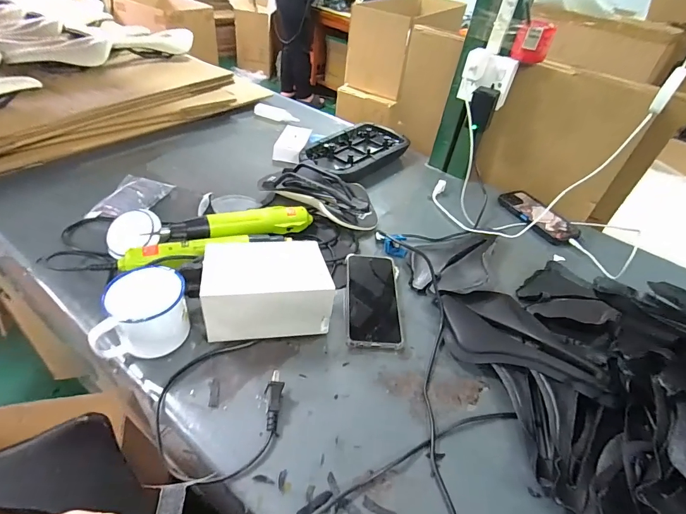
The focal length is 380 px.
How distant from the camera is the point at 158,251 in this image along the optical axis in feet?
1.767

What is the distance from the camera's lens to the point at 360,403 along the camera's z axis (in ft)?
1.503

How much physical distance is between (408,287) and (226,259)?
0.291 metres

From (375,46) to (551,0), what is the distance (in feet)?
3.329

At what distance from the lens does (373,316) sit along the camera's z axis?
541 millimetres

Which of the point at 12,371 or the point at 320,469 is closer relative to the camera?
the point at 320,469

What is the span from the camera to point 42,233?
0.767 metres

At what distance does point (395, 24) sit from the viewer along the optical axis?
6.187ft

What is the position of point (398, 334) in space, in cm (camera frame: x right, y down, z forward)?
(7.6, 10.7, 52.6)

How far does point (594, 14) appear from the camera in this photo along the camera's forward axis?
2.007 m

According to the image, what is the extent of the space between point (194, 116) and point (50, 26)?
51.1 cm

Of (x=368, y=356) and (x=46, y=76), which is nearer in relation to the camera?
(x=368, y=356)

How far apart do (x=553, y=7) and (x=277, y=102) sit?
6.202 feet

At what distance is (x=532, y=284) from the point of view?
0.645 metres

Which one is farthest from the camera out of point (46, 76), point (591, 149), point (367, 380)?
point (46, 76)

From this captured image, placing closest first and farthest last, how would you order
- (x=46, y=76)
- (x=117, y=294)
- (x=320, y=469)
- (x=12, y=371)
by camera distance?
(x=320, y=469) → (x=117, y=294) → (x=46, y=76) → (x=12, y=371)

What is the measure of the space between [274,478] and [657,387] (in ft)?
1.347

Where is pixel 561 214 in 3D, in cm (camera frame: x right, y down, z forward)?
(50.3, -9.8, 87.7)

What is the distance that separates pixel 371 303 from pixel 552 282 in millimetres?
315

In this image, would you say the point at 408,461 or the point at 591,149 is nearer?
the point at 408,461

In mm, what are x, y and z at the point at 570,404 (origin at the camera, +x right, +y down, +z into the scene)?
(269, 174, 449)

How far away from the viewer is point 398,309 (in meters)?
0.555

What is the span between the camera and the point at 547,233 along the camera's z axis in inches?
29.69
